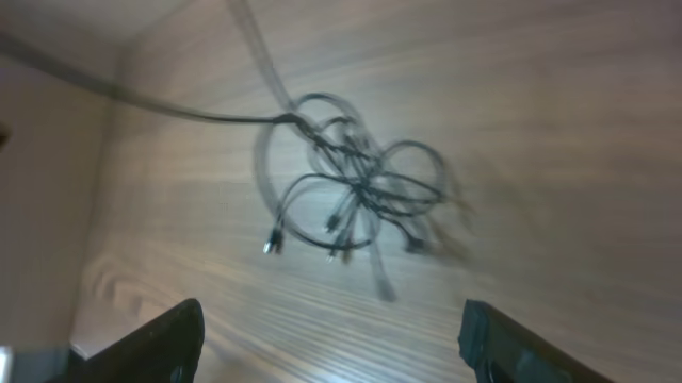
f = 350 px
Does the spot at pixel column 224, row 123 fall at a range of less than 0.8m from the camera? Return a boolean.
true
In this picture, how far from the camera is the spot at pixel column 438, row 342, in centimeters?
Roughly 32.5cm.
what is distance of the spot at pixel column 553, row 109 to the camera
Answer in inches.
The camera is 11.6in from the spot at pixel column 553, row 109.
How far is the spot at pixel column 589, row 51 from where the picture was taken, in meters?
The camera is 0.286m from the spot at pixel column 589, row 51.
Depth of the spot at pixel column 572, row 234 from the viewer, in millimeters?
The camera is 276mm from the spot at pixel column 572, row 234.
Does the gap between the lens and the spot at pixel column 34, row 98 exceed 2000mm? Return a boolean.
false
